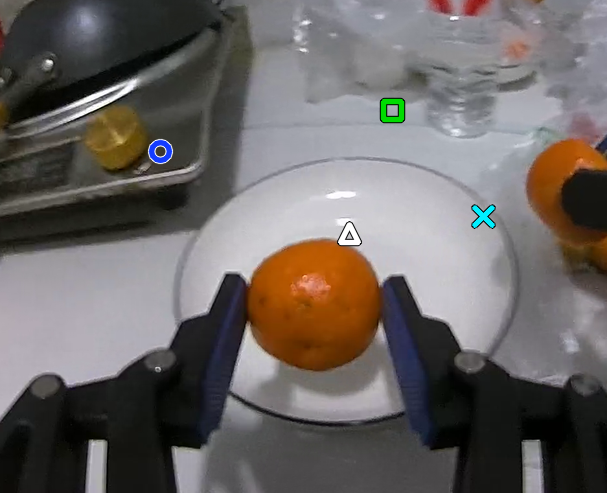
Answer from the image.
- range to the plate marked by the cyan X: 20.7 cm
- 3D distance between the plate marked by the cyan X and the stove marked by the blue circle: 20.1 cm
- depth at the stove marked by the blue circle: 23.7 cm
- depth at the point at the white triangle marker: 25.1 cm
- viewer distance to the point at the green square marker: 37.1 cm
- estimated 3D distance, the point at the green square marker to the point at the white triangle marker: 18.5 cm
